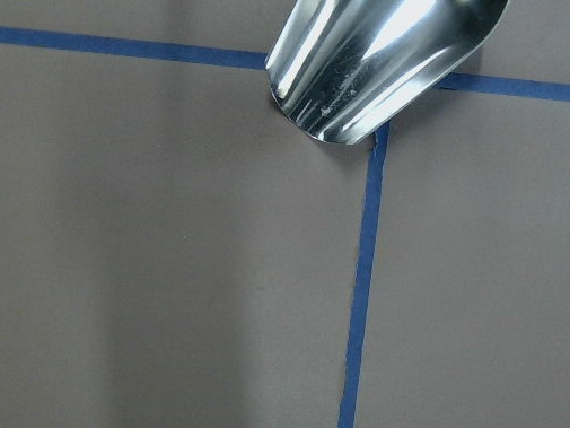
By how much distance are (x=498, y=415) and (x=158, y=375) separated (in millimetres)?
219

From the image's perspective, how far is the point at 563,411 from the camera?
1.075 ft

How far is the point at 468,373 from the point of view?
32.8cm

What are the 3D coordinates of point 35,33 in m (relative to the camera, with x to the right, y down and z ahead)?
(-0.150, -0.109, 0.320)

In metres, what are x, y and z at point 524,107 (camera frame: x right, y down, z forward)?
(0.144, -0.064, 0.310)

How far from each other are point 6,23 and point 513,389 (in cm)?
38.7

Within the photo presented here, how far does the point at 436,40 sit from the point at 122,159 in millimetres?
197

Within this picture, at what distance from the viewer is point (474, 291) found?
0.32 m

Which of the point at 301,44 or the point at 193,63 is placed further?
the point at 193,63

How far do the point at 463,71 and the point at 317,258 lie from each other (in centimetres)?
14.3

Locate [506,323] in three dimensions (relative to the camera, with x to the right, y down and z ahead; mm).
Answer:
(139, 69, 324)

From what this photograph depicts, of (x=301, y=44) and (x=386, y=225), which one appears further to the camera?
(x=386, y=225)

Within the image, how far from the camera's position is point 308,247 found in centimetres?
32.5

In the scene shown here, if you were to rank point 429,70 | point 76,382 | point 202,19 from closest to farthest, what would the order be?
point 429,70, point 202,19, point 76,382

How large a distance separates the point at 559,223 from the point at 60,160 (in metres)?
0.31

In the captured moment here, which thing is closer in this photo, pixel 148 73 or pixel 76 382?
pixel 148 73

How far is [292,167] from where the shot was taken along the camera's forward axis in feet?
1.05

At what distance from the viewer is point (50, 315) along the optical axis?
13.25 inches

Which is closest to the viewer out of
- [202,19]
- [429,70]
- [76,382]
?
[429,70]

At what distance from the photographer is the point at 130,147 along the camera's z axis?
32.4 cm

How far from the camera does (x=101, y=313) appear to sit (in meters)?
0.34

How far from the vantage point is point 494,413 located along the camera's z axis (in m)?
0.33

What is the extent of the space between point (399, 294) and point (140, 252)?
164 millimetres
